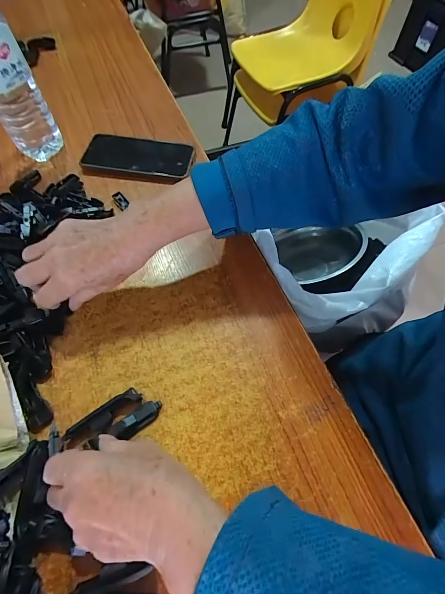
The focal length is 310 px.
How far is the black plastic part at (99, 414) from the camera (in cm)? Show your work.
Opposite edges: (66, 440), (137, 391)
Real span across the line of sight ~ 8.3 cm
Apparent span = sqrt((137 - 66)**2 + (440 - 391)**2) = 86 px
Distance = focal length * real span / apparent span = 310 * 8.3 / 86 = 29.9 cm
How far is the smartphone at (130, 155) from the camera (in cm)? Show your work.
Opposite edges: (84, 152), (192, 166)
Real span across the line of sight ~ 16.9 cm
Apparent span = sqrt((192 - 84)**2 + (166 - 152)**2) = 109 px
Distance = focal length * real span / apparent span = 310 * 16.9 / 109 = 48.1 cm
